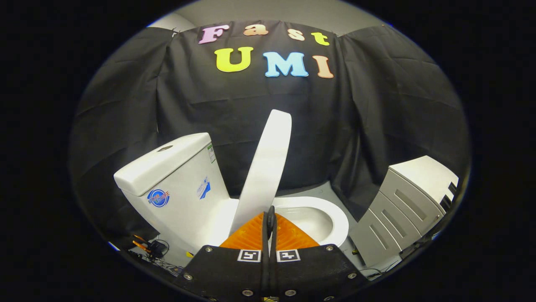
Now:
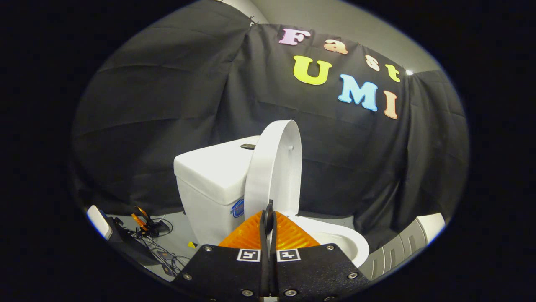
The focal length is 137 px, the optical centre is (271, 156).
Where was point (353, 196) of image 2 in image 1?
[317, 161]
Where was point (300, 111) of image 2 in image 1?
[232, 99]
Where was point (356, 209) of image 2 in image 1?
[329, 173]
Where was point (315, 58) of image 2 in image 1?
[235, 47]
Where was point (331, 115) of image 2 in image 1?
[262, 93]
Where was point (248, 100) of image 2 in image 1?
[181, 106]
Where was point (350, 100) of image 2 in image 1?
[277, 73]
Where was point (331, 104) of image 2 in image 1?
[260, 83]
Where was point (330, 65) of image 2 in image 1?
[251, 48]
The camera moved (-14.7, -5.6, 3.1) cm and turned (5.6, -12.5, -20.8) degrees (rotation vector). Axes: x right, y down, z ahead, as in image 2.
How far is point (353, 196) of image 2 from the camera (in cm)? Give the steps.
Match in image 1: (317, 161)
Lens distortion: too large to triangulate
Estimated depth ≈ 109.7 cm
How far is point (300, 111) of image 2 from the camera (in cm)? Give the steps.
Match in image 1: (232, 99)
Lens distortion: too large to triangulate
Estimated depth ≈ 102.5 cm
